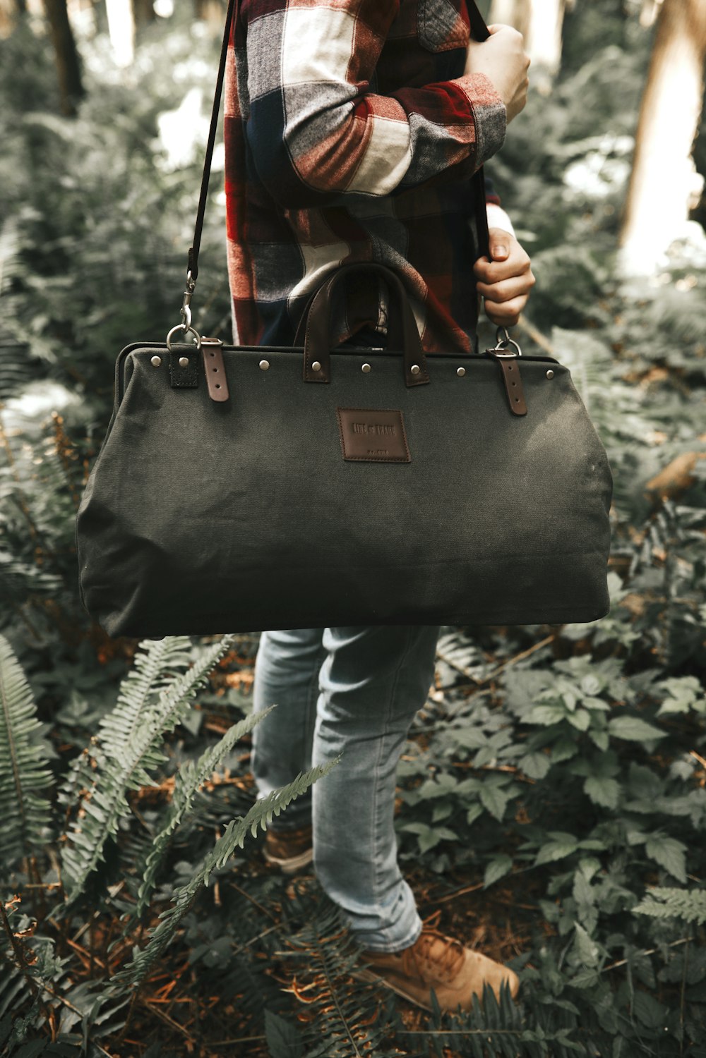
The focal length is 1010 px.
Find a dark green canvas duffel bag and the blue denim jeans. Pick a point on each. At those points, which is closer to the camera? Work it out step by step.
Dark green canvas duffel bag: pixel (344, 487), depth ≈ 124.4 cm
Blue denim jeans: pixel (369, 743), depth ≈ 145.6 cm
Compare the depths: 124.4 < 145.6
Closer to the camera: dark green canvas duffel bag
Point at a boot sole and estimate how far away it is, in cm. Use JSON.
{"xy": [400, 989], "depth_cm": 156.8}
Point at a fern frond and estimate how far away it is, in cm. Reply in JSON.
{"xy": [133, 755], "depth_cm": 156.2}
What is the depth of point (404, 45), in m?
1.27
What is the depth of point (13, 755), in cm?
157.8
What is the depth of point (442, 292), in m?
1.35
